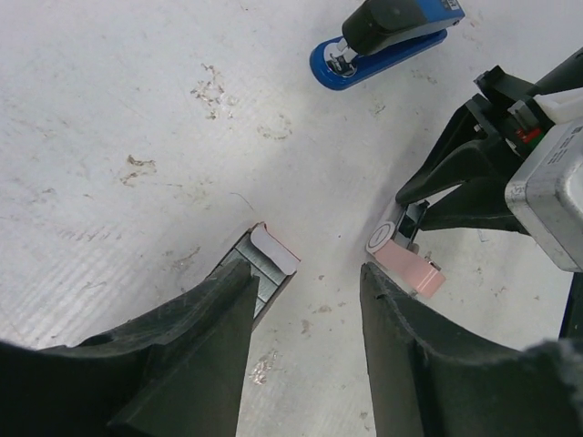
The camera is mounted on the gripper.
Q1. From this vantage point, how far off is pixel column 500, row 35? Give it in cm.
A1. 39.8 cm

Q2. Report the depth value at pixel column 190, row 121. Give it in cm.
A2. 24.6 cm

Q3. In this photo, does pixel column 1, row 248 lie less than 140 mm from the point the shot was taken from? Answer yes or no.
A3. no

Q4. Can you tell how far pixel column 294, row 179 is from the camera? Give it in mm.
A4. 265 mm

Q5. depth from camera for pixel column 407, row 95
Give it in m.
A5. 0.324 m

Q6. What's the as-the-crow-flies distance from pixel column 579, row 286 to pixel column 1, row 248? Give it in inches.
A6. 17.7 in

